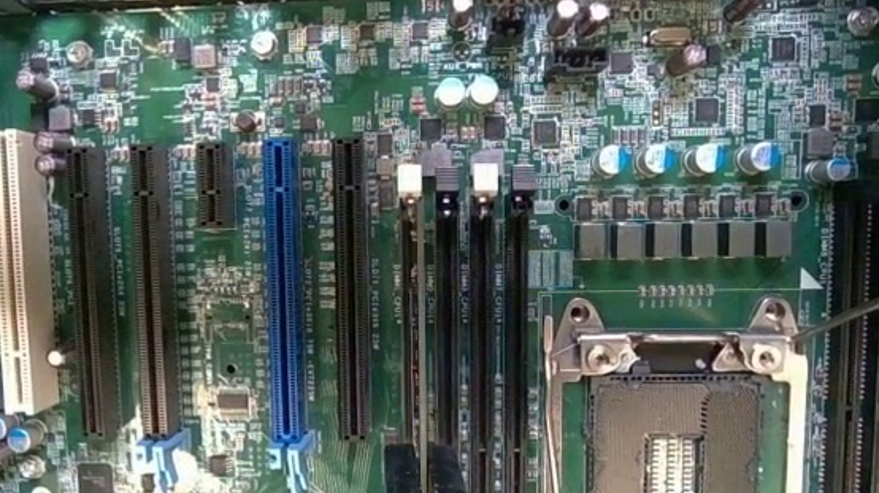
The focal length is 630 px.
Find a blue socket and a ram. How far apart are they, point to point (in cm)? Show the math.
Blue socket: at (284, 282), depth ≈ 18.3 cm
Ram: at (414, 378), depth ≈ 18.9 cm
Offset in the image plane ≈ 4.8 cm
Depth offset = 18.9 - 18.3 = 0.6 cm
Distance = √(offset in the image plane² + depth offset²) = √(4.8² + 0.6²) = 4.8 cm
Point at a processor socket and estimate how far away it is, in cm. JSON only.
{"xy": [673, 455], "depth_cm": 18.6}
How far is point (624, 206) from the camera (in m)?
0.181
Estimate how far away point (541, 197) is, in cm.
18.3
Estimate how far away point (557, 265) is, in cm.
18.4
